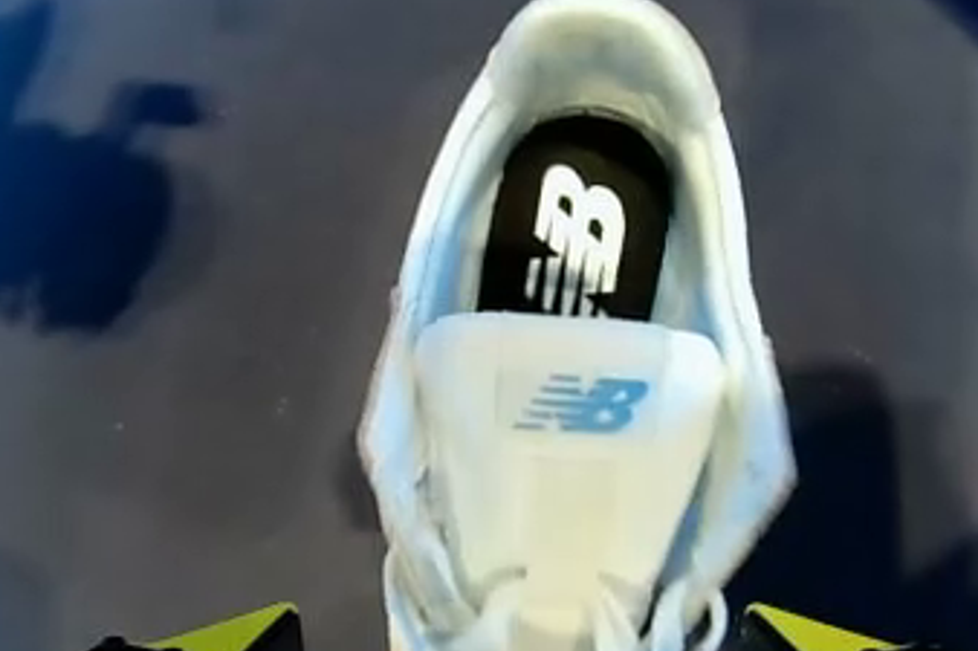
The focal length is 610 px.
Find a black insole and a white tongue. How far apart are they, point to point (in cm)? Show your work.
Black insole: at (583, 195), depth ≈ 15.5 cm
White tongue: at (571, 426), depth ≈ 12.9 cm
Difference across the image ≈ 5.9 cm
Depth difference = 15.5 - 12.9 = 2.6 cm
Distance = sqrt(difference across the image^2 + depth difference^2) = sqrt(5.9^2 + 2.6^2) = 6.4 cm
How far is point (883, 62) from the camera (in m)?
0.225
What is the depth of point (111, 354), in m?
0.250
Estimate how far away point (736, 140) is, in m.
0.231
